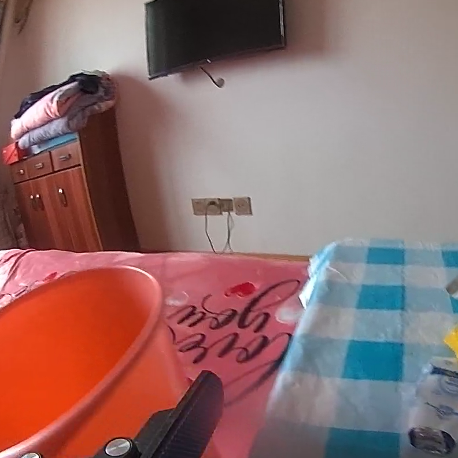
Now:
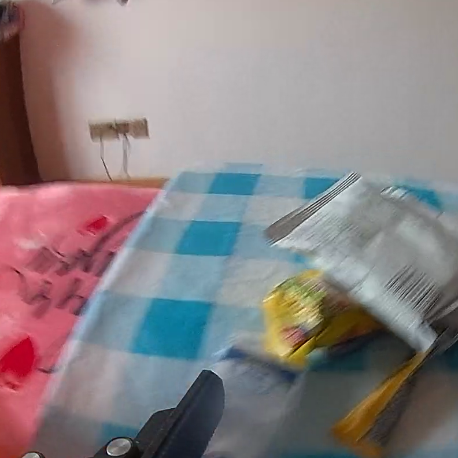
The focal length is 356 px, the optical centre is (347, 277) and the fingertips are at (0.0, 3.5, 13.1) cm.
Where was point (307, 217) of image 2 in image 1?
out of view
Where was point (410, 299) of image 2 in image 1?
out of view
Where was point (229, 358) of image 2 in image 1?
[435, 374]
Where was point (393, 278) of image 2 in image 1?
out of view
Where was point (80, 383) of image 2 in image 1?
[300, 401]
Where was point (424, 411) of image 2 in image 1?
out of view
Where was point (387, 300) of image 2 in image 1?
out of view
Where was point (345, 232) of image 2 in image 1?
out of view
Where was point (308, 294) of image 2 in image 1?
out of view
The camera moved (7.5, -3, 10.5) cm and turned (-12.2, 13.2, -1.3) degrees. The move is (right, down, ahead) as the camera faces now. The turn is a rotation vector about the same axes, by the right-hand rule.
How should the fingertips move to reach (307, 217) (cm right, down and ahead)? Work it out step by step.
Match in image 1: out of view, so can't triangulate
Depth by eye ≈ 25.3 cm
Right of the camera = (x − centre x) × depth / focal length = (307 − 347) × 25.3 / 356 = -2.8 cm
Down from the camera = (y − centre y) × depth / focal length = (217 − 277) × 25.3 / 356 = -4.3 cm
Offset = (right, down, depth) − fingertips = (-2.8, -4.3, 25.3) − (0.0, 3.5, 13.1) = (-2.8, -7.8, 12.2) cm
Between the fingers? no
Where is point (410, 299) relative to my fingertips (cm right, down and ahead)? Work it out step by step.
Match in image 1: out of view, so can't triangulate
Depth by eye ≈ 20.3 cm
Right of the camera = (x − centre x) × depth / focal length = (410 − 347) × 20.3 / 356 = 3.6 cm
Down from the camera = (y − centre y) × depth / focal length = (299 − 277) × 20.3 / 356 = 1.3 cm
Offset = (right, down, depth) − fingertips = (3.6, 1.3, 20.3) − (0.0, 3.5, 13.1) = (3.6, -2.2, 7.2) cm
Between the fingers? no
